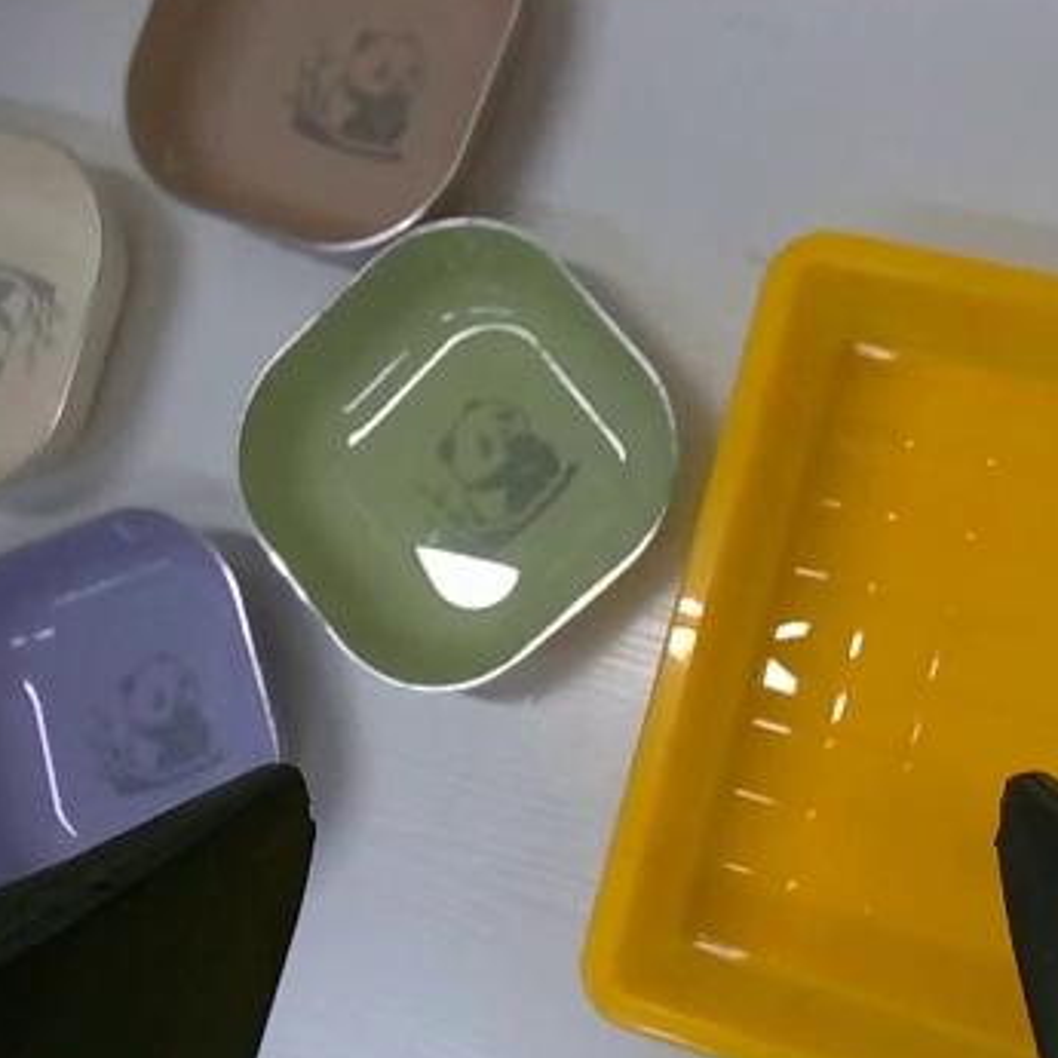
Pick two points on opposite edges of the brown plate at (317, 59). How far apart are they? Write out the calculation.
True size ~ 12.9 cm
Opposite edges: (151, 6), (485, 101)
Apparent size = sqrt((485 - 151)**2 + (101 - 6)**2) = 347 px
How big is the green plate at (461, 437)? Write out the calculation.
True size ~ 14.2 cm
Opposite edges: (299, 588), (608, 322)
Apparent size = sqrt((608 - 299)**2 + (588 - 322)**2) = 408 px
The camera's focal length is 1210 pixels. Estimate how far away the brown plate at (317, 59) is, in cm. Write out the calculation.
Depth = focal length * true size / apparent size = 1210 * 12.9 / 347 = 45.0 cm
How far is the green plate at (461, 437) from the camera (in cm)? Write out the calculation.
Depth = focal length * true size / apparent size = 1210 * 14.2 / 408 = 42.1 cm
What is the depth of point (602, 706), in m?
0.43
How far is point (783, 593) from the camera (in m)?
0.41
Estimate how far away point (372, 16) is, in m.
0.46
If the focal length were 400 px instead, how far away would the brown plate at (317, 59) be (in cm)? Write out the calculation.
Depth = focal length * true size / apparent size = 400 * 12.9 / 347 = 14.9 cm
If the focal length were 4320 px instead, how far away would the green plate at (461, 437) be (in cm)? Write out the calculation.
Depth = focal length * true size / apparent size = 4320 * 14.2 / 408 = 150.4 cm
